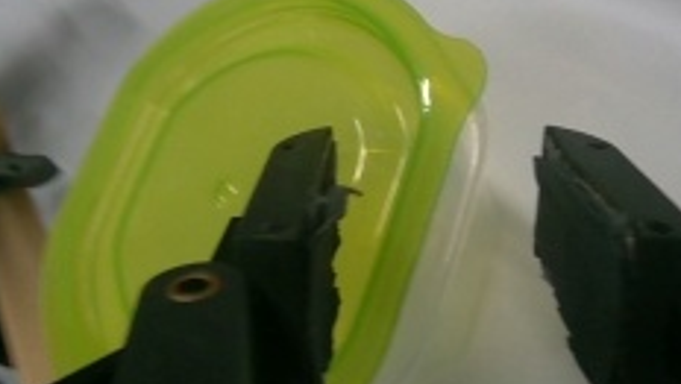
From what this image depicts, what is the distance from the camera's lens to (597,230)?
76mm

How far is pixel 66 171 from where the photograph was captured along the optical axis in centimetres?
28.9

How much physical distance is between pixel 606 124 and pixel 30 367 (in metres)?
0.223

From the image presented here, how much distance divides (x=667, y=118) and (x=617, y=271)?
9.1 cm

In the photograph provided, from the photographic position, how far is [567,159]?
0.294 ft

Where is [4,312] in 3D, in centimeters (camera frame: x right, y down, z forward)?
(-13.8, 4.9, 27.6)

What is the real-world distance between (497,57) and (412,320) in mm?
77

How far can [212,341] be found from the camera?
0.065 metres

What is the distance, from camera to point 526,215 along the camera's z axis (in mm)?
158

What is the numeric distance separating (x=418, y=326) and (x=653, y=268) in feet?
0.338

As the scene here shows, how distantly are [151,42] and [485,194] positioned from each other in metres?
0.184

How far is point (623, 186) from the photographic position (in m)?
0.079

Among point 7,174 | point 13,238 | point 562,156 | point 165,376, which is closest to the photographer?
point 165,376

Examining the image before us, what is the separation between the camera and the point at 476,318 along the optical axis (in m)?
0.158

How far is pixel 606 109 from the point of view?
155 mm

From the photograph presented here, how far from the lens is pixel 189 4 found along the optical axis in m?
0.279

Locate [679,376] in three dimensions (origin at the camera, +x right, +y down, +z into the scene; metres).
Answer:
(0.039, 0.021, 0.072)

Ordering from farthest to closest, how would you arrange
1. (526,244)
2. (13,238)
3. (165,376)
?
1. (13,238)
2. (526,244)
3. (165,376)

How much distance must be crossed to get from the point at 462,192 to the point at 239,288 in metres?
0.108

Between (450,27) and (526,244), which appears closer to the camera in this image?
(526,244)

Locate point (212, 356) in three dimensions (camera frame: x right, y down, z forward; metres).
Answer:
(-0.012, 0.015, 0.063)

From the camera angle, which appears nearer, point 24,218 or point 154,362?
point 154,362

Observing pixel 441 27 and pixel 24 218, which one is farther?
pixel 24 218
